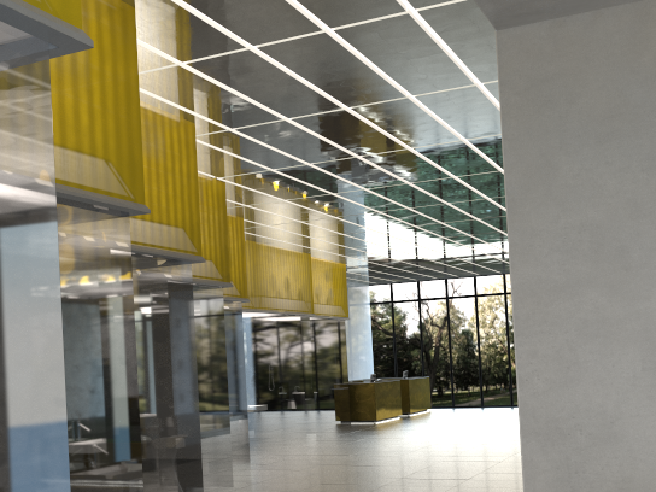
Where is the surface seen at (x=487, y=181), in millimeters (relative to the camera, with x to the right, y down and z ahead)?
(3094, -1269, 23403)

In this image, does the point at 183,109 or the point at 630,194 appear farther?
the point at 183,109

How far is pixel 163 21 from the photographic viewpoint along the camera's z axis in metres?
10.9

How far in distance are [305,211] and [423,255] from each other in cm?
1359

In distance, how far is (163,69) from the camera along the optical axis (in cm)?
1254

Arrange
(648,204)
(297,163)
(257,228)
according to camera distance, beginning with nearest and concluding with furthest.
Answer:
(648,204) → (297,163) → (257,228)

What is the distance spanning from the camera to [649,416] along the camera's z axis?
1015cm

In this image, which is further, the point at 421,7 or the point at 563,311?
the point at 421,7

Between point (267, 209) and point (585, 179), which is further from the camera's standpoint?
point (267, 209)

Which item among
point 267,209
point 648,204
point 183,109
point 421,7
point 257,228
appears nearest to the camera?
point 648,204

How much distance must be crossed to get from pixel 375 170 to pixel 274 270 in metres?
11.6

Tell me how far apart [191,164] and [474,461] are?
1202 cm

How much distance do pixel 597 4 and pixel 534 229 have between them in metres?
2.01

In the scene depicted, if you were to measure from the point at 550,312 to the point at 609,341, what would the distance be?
1.77ft

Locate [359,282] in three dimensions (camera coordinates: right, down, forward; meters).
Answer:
(1.33, 1.71, 49.73)

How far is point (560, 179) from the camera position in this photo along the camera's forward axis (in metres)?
10.6

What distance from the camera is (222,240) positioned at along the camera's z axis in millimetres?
20154

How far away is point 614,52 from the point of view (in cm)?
1052

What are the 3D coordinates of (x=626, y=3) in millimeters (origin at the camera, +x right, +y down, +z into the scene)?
(2472, -2090, 10513)

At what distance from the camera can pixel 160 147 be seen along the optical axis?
1428 cm

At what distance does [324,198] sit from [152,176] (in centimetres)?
1000

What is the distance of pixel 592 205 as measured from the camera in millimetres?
10451

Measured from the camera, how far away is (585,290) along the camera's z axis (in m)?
10.4
